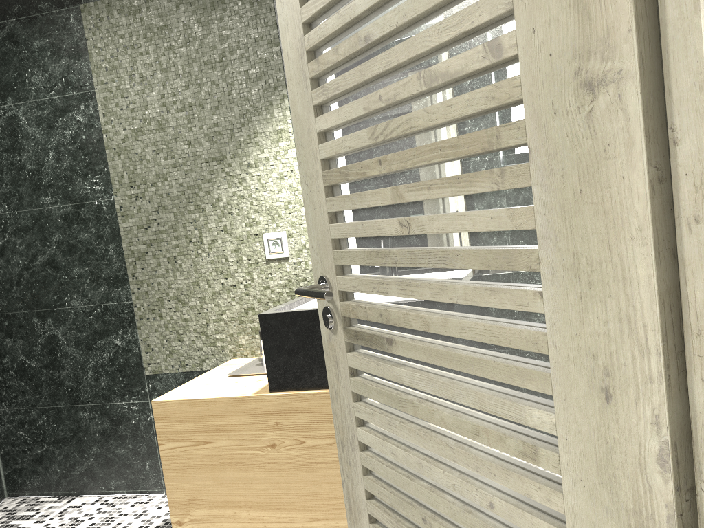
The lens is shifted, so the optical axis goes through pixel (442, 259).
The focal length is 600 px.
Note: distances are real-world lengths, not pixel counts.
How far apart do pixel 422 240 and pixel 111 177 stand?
102 inches

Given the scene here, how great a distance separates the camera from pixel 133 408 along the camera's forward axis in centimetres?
328

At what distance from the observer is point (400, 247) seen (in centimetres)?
128

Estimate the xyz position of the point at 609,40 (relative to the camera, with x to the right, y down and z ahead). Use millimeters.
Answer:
(212, -278, 761)

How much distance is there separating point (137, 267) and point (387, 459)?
228 centimetres

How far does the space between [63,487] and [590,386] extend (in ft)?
12.0

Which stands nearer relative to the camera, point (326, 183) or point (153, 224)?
point (326, 183)

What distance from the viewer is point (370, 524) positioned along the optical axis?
61.8 inches

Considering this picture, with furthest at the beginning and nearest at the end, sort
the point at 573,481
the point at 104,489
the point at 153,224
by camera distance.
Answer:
the point at 104,489 > the point at 153,224 > the point at 573,481

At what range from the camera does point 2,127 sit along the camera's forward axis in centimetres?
323

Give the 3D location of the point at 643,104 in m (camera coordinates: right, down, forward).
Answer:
(0.25, -0.19, 0.74)

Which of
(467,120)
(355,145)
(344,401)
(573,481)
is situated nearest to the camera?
(573,481)

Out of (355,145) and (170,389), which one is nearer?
(355,145)

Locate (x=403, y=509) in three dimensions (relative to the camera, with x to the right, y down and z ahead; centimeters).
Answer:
(-9, 58, 140)

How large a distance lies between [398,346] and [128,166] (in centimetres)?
246

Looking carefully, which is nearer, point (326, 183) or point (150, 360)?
point (326, 183)

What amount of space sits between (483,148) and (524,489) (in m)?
0.58

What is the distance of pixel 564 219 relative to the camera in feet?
2.85

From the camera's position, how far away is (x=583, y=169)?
2.71 feet

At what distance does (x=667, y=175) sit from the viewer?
2.53 feet

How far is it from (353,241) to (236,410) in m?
1.33

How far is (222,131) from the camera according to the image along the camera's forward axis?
9.83ft

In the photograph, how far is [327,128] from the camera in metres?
1.43
